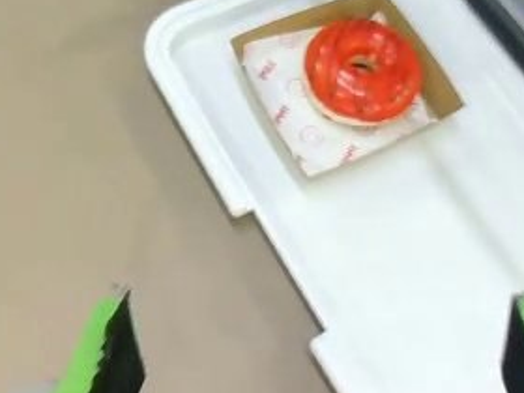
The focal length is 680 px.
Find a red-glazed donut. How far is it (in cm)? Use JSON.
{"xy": [363, 72], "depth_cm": 51.6}
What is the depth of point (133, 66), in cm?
53.7
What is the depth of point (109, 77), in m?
0.53
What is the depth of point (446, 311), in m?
0.46
